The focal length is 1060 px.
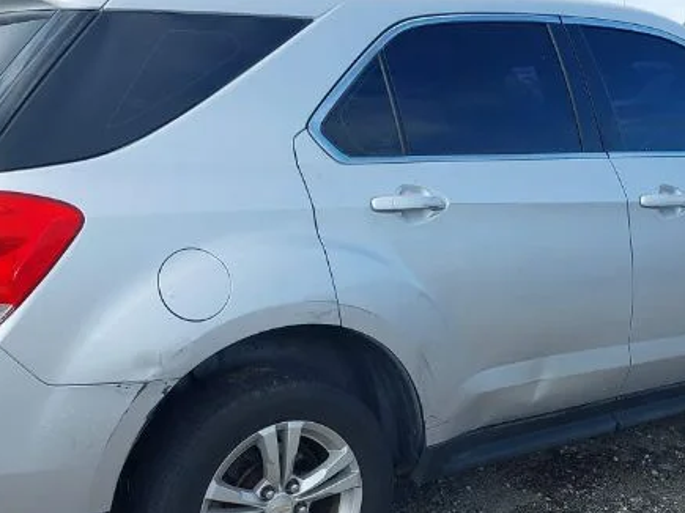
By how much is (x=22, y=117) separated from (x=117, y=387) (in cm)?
68

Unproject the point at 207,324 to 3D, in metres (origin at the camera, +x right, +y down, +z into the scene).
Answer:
(-0.33, 0.17, 2.56)

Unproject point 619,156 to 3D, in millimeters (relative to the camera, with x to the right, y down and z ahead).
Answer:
(918, -330, 3497)

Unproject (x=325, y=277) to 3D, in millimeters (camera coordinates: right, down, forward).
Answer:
(-44, 56, 2745)

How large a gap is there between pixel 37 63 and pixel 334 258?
87 centimetres

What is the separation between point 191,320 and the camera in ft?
8.35

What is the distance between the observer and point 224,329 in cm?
259

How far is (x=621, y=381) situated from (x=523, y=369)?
1.58 feet

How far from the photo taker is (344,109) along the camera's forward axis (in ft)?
9.67

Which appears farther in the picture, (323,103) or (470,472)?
(470,472)

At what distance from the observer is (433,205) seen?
117 inches

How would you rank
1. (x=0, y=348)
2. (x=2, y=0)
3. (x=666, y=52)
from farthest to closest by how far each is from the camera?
(x=666, y=52)
(x=2, y=0)
(x=0, y=348)

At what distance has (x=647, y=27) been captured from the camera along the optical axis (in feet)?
12.4

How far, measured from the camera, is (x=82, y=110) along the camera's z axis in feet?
8.57

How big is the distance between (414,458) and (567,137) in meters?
1.14

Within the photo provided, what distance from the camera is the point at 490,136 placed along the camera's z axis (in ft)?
10.6

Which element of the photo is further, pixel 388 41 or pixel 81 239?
pixel 388 41

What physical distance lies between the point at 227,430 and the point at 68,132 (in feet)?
2.69

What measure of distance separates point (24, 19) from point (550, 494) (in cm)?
240

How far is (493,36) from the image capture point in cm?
337

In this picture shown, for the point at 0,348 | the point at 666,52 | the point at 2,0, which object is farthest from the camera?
the point at 666,52

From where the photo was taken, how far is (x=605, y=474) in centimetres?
401

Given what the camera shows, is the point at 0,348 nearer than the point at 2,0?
Yes
